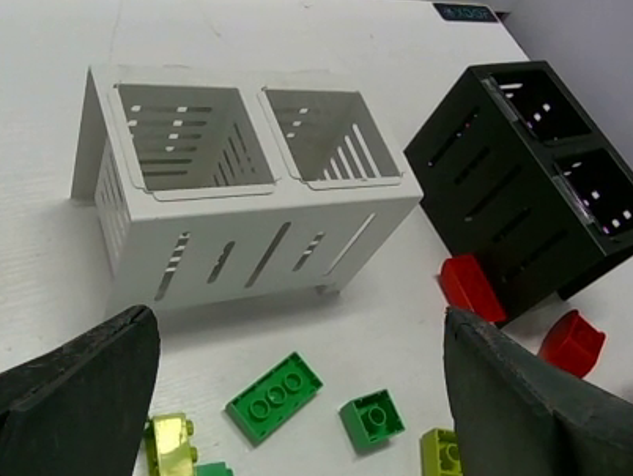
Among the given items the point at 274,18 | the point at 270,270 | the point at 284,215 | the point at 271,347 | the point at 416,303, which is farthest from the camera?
the point at 274,18

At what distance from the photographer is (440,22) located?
2.596ft

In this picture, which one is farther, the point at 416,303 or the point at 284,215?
the point at 416,303

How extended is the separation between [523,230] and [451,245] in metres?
0.082

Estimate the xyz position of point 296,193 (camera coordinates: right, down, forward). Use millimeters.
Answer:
(-11, -26, 356)

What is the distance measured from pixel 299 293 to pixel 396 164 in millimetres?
135

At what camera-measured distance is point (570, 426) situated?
0.248 ft

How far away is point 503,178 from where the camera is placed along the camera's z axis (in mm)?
503

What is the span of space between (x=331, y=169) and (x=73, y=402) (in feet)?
1.255

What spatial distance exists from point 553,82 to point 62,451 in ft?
1.793

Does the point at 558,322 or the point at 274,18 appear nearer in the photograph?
the point at 558,322

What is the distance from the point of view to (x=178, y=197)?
32.1cm

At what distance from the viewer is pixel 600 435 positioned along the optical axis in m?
0.071

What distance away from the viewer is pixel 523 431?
89mm

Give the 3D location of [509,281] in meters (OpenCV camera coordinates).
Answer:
(0.163, 0.037, 0.520)

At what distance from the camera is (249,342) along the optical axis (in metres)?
0.439

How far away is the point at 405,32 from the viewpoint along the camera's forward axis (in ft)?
2.446

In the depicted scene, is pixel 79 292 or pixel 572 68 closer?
pixel 79 292

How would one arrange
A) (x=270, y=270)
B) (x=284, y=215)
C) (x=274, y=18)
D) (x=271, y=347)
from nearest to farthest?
(x=284, y=215), (x=270, y=270), (x=271, y=347), (x=274, y=18)

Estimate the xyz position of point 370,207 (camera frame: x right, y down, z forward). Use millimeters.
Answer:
(34, -19, 387)

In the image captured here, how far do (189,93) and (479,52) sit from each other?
1.726 feet

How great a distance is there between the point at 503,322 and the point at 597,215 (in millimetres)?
129

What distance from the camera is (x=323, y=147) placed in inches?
18.48
